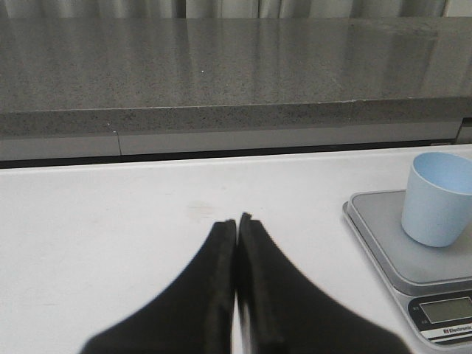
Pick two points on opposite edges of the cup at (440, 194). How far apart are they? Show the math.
Physical size ≈ 9.9 cm
Opposite edges: (432, 245), (447, 153)
Size in the image = √((447 - 432)² + (245 - 153)²) = 93 px
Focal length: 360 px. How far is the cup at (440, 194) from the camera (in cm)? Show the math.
Distance = focal length × physical size / size in the image = 360 × 9.9 / 93 = 38.3 cm
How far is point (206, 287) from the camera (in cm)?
7.8
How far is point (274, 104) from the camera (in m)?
0.56
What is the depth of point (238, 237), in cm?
11.6
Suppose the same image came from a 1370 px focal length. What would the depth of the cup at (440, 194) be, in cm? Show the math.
Distance = focal length × physical size / size in the image = 1370 × 9.9 / 93 = 145.8 cm
